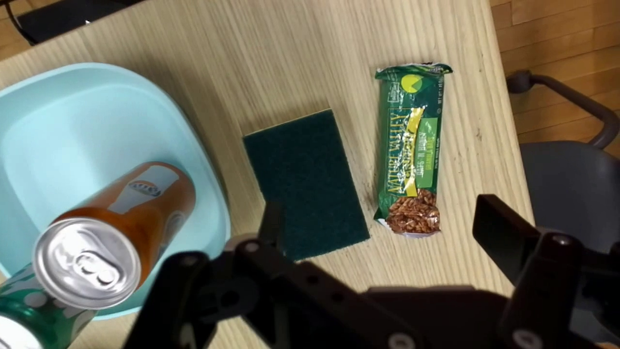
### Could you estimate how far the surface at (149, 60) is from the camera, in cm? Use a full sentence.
The surface at (149, 60) has a depth from the camera of 26.1 cm.

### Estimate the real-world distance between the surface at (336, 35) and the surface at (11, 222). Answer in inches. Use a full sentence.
In the real scene, the surface at (336, 35) and the surface at (11, 222) are separated by 11.6 in, point to point.

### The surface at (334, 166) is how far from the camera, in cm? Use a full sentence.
The distance from the camera to the surface at (334, 166) is 26.8 cm.

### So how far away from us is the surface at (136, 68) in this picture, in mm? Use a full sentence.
The camera is separated from the surface at (136, 68) by 262 mm.

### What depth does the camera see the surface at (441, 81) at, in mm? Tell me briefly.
The depth of the surface at (441, 81) is 249 mm.

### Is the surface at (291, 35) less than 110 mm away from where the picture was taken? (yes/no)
no

